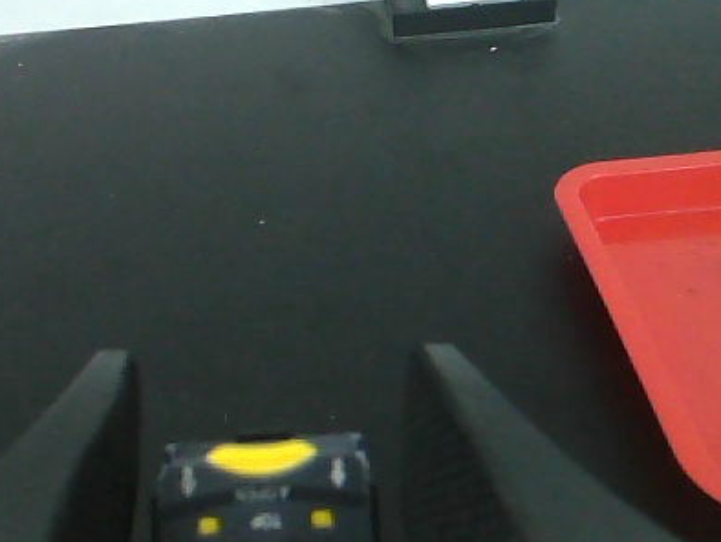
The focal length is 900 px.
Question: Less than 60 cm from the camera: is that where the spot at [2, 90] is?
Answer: No.

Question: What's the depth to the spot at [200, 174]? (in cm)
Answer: 66.6 cm.

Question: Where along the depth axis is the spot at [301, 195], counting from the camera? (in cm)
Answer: 63.9 cm.

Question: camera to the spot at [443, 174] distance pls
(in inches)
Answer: 25.6 in.

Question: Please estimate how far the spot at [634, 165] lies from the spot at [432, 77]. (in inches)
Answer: 8.9 in.

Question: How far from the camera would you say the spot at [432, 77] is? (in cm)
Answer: 76.2 cm.

